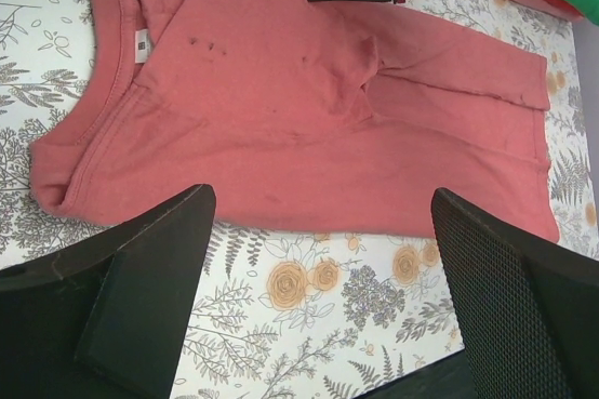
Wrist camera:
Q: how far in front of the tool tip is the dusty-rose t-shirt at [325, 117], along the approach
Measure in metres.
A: 0.197
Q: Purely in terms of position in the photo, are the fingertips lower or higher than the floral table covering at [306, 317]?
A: higher
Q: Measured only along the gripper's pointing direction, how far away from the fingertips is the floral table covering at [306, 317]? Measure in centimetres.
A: 3.8
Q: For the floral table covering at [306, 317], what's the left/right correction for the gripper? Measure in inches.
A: left by 0.5
